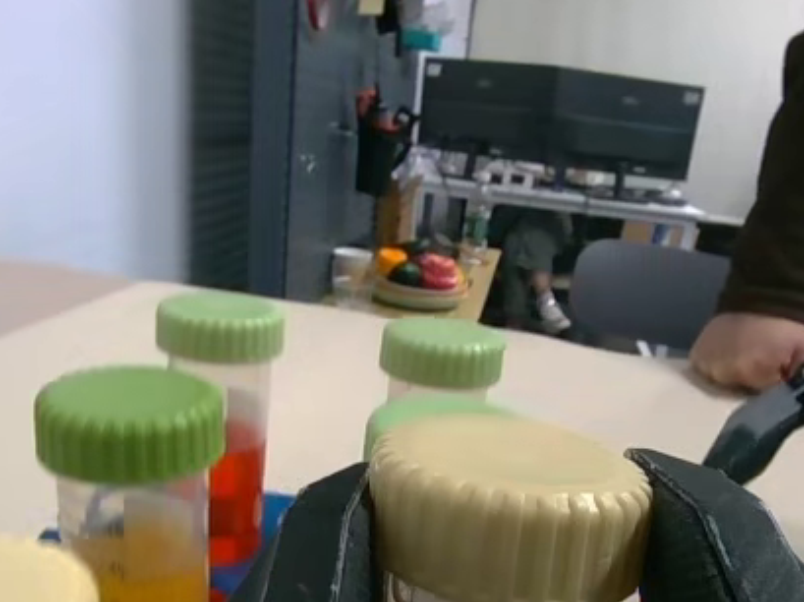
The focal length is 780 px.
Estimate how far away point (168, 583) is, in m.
0.159
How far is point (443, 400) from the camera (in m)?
0.216
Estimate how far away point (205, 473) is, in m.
0.156
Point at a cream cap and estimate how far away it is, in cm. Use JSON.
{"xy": [506, 512], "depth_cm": 7.7}
